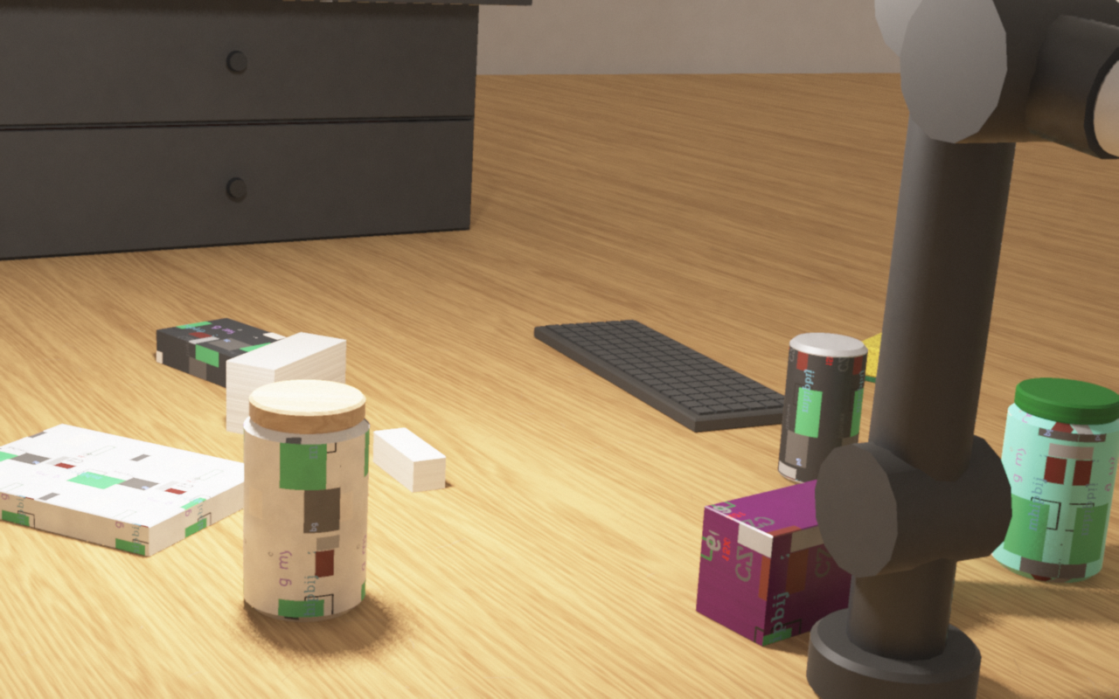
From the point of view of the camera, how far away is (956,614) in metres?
1.114

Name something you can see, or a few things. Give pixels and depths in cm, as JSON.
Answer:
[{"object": "keyboard", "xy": [666, 375], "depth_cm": 161.0}, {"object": "box", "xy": [768, 566], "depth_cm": 103.1}]

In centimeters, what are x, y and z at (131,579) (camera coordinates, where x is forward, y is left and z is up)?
(109.4, 29.4, -15.8)

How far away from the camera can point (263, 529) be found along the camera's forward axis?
102.8cm

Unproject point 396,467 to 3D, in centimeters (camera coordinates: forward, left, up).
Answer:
(131.3, 13.4, -9.8)

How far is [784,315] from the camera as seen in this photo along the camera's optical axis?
6.448 feet

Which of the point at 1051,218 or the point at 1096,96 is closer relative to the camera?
the point at 1096,96

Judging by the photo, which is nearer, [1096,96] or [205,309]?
[1096,96]

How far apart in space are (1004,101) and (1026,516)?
489mm

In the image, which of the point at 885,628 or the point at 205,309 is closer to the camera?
the point at 885,628

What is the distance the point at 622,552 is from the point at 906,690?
301mm

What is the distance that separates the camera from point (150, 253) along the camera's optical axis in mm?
2110

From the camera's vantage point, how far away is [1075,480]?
3.784 ft

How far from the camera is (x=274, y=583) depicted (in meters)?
1.033

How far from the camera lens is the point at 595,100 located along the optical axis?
427.3cm

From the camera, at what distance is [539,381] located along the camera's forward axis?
162.4cm

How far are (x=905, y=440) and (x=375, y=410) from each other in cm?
68.5

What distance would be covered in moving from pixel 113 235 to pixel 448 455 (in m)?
0.883
